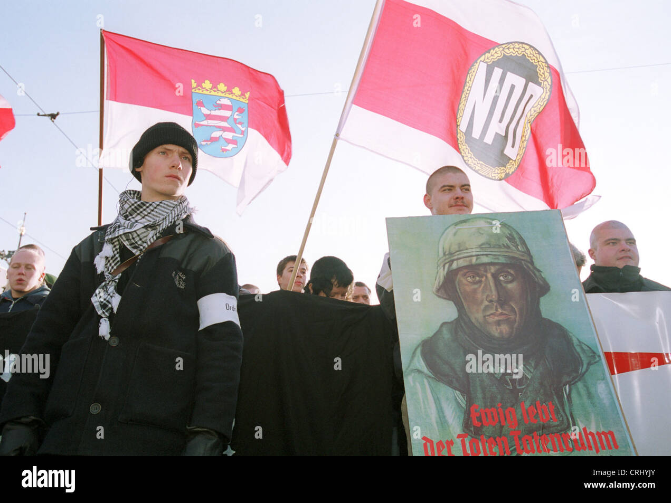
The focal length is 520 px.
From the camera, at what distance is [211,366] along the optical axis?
6.30ft

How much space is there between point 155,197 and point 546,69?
397 centimetres

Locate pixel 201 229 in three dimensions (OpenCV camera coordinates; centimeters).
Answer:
(-57, -9, 222)

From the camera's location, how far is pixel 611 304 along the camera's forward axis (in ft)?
10.3

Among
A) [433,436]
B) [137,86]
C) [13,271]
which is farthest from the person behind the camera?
[137,86]

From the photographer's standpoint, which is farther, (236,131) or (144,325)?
(236,131)

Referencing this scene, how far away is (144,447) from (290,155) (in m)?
4.87

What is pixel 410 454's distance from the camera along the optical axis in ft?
8.37

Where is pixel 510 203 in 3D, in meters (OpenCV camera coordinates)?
(1.57, -0.43, 4.62)

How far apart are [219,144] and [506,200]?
3074 millimetres

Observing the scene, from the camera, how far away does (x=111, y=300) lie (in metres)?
2.00

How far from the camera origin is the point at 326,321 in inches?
114

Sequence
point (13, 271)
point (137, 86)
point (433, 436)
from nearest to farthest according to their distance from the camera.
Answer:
point (433, 436) → point (13, 271) → point (137, 86)

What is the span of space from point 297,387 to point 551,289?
4.58 ft

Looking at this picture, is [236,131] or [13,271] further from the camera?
[236,131]

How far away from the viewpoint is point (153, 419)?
183cm

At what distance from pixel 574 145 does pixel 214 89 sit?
3.81m

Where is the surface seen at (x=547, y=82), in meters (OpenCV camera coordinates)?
(1.96, -1.57, 4.77)

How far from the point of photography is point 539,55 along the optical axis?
4.77 m

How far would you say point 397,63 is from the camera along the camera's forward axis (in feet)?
15.0

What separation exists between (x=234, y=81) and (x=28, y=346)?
4532 millimetres

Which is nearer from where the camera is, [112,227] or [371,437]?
[112,227]
